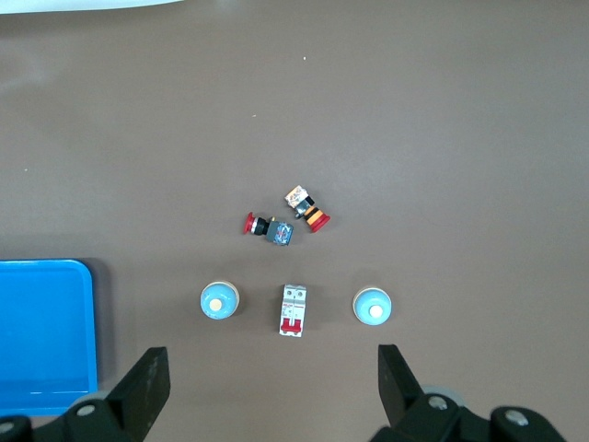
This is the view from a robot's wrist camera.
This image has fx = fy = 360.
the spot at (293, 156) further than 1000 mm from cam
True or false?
False
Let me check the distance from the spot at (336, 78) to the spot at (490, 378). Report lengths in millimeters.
579 mm
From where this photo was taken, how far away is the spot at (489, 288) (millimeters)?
607 mm
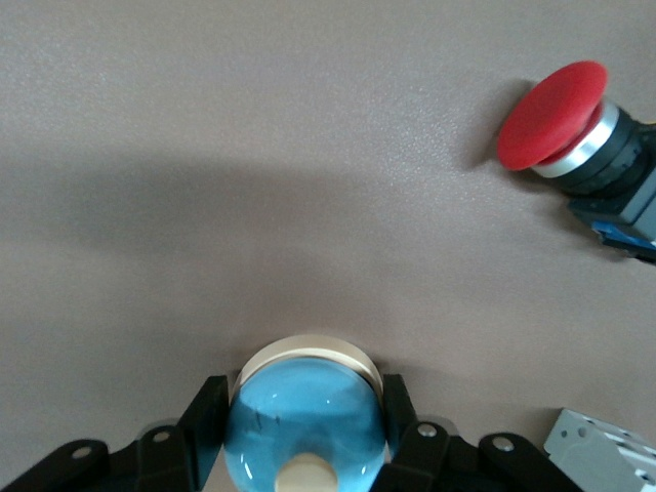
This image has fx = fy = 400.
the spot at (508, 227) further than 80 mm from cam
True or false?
True
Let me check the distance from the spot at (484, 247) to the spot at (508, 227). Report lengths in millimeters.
12 mm
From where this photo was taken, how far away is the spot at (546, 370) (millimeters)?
165 mm
